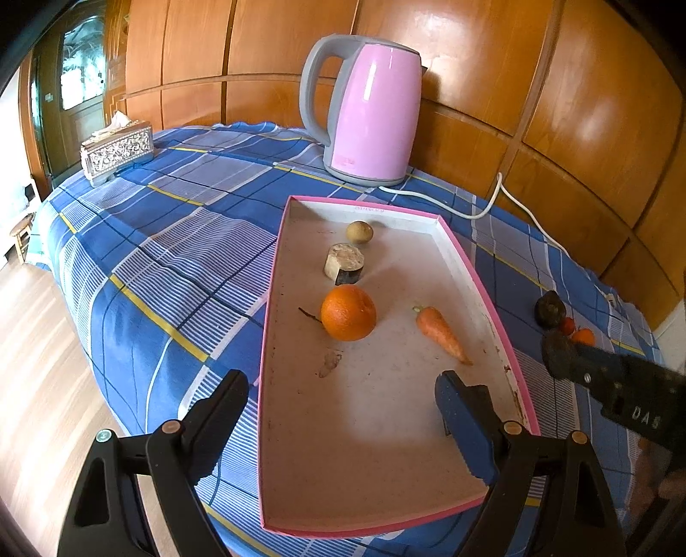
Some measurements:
Who's farther from the camera here, the pink kettle or the cut brown chunk?
=> The pink kettle is more distant.
Of the cloth and the carrot, which has the smaller depth?
=> The carrot is the nearer one.
I want to know how far the small round brown fruit is from the camera. Use metres.
=> 0.262 m or so.
Before I pick it up, is the orange wider than 0.021 m?
=> Yes
Looking at this photo, what's the depth of the orange in metres?
=> The depth is 0.172 m.
